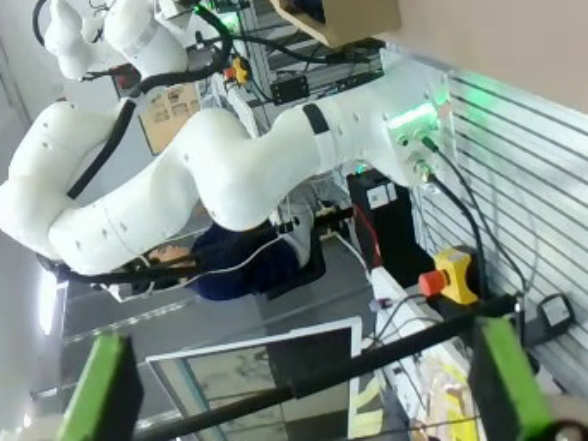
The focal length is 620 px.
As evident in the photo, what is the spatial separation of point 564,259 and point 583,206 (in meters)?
0.10

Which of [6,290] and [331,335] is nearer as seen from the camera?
[331,335]

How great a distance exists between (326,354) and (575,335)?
0.43m

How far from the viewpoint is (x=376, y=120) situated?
924mm

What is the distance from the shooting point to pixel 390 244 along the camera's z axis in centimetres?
240.4

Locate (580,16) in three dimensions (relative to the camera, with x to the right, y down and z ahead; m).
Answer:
(0.193, -0.133, 0.365)

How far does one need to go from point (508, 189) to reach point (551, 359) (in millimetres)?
253

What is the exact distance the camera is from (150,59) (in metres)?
1.11

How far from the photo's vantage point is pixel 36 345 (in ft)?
13.88

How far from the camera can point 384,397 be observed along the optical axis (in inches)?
52.19

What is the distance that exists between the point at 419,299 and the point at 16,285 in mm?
3925

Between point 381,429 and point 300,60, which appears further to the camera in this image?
point 300,60

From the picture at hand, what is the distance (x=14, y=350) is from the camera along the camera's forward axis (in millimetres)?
3770

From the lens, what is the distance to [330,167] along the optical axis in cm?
95.3

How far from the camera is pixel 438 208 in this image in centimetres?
105.7

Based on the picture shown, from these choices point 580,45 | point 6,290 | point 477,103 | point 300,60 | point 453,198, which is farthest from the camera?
point 6,290

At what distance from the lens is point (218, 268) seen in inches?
104.73

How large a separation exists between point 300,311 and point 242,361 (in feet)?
9.74

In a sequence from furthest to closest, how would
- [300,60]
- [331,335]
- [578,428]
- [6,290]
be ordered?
[6,290] → [300,60] → [331,335] → [578,428]

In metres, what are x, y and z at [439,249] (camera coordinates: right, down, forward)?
(0.270, 0.056, 1.118)

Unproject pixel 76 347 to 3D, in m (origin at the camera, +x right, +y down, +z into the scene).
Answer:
(-1.579, 0.944, 4.239)

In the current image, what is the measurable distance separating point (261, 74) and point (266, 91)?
0.258ft

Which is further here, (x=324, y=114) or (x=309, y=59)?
(x=309, y=59)
